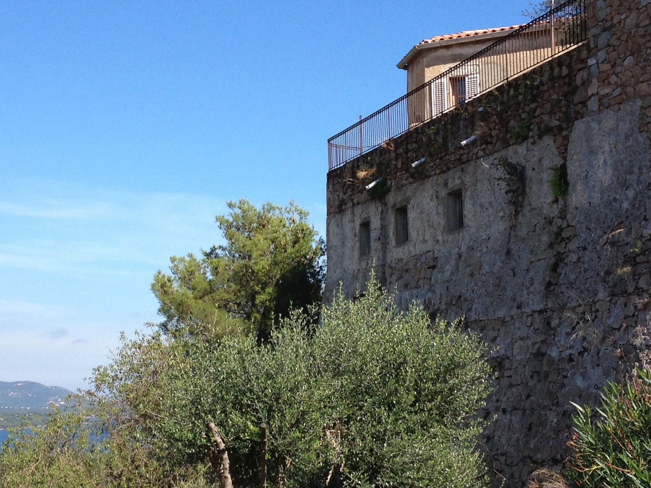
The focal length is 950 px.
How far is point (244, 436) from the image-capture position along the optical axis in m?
12.0

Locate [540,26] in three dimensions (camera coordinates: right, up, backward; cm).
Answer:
(467, 473, -2113)

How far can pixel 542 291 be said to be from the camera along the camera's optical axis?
1764 centimetres

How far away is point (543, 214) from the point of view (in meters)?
17.8

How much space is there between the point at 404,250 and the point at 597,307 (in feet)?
24.9

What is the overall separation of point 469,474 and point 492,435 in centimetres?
511

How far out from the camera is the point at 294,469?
13399 millimetres

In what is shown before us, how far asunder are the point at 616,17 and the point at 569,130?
7.14ft

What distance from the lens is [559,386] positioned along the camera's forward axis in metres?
16.7

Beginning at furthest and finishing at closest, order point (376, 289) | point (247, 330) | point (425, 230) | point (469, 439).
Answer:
point (247, 330) > point (425, 230) > point (376, 289) > point (469, 439)

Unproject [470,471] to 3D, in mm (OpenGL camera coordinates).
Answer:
(2049, -3237, -13582)

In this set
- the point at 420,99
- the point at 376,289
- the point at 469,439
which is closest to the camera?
the point at 469,439

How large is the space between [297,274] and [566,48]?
17496mm

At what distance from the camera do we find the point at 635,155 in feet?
50.4

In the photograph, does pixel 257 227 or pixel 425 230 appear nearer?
pixel 425 230

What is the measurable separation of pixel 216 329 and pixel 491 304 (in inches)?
533

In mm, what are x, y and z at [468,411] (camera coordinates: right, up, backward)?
(2109, -2490, -14257)

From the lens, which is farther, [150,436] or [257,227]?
[257,227]

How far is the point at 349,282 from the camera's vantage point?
84.1 ft

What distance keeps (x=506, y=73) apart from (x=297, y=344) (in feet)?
32.8

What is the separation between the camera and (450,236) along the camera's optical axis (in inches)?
831

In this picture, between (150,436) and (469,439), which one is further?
(150,436)

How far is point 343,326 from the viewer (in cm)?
1407
